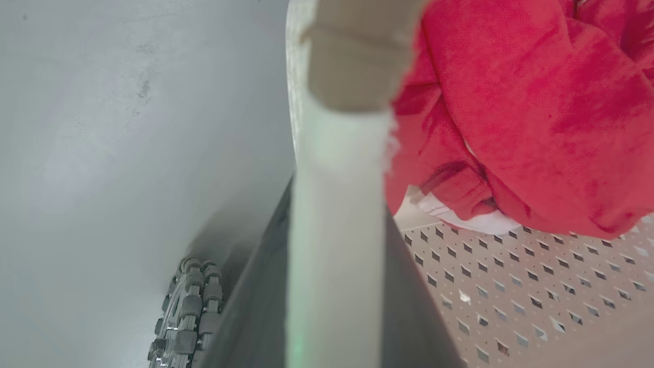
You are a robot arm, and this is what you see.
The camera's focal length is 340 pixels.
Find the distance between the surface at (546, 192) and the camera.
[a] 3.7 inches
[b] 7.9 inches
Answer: b
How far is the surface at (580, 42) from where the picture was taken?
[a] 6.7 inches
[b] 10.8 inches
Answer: a
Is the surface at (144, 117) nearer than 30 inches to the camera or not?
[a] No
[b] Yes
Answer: b
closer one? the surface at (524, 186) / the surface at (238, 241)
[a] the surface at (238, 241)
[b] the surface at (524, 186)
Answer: b
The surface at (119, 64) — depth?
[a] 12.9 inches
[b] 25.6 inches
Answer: a
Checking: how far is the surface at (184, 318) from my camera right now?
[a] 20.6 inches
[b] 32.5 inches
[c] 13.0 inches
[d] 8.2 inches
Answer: c
